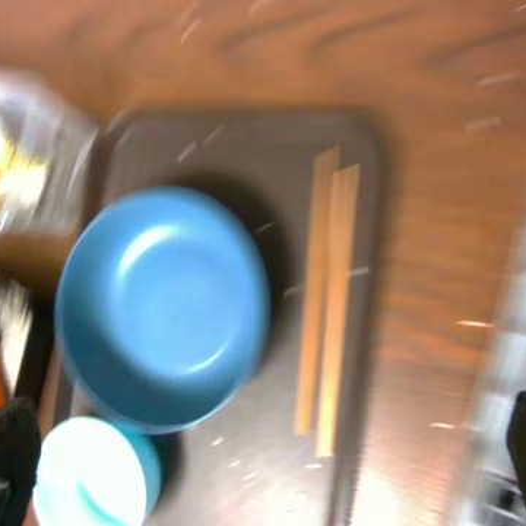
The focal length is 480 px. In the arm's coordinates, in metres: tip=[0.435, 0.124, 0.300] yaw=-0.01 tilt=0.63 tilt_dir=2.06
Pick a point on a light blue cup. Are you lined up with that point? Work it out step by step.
Light blue cup: at (162, 291)
Going straight down, the gripper lands at: (398, 346)
Offset right in the image: about -0.218 m
Offset up in the image: about 0.047 m
Image right, in the arm's axes = (cos(yaw), sin(yaw)) = (cos(-0.01), sin(-0.01)) = (1.000, -0.010)
Image up, in the arm's axes = (-sin(yaw), cos(yaw)) = (0.010, 1.000)
Move = offset right * image right + offset up * image up = -0.218 * (1.000, -0.010) + 0.047 * (0.010, 1.000) = (-0.218, 0.049) m
New position = tip + move = (0.435, 0.124) + (-0.218, 0.049) = (0.217, 0.173) m
Distance to move = sqrt((-0.218)^2 + 0.049^2) = 0.223 m
Lined up (within 0.02 m)? 0.223 >= 0.02, so no
